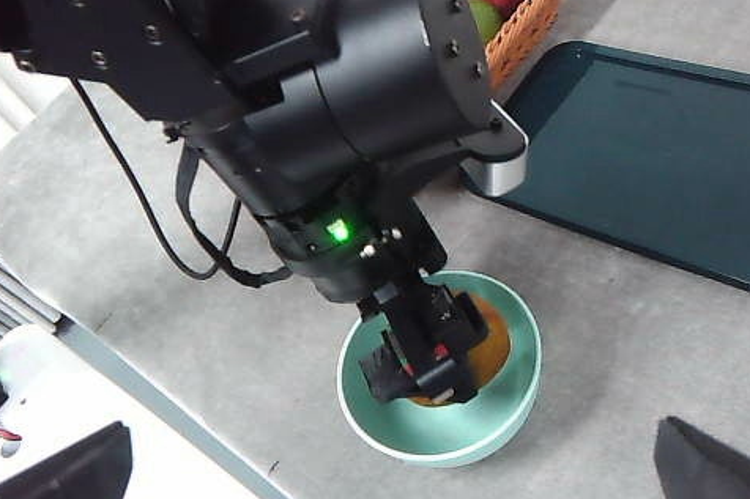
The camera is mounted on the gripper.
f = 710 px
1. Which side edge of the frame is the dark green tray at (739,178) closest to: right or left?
Right
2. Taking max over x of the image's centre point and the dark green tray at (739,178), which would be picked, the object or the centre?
The object
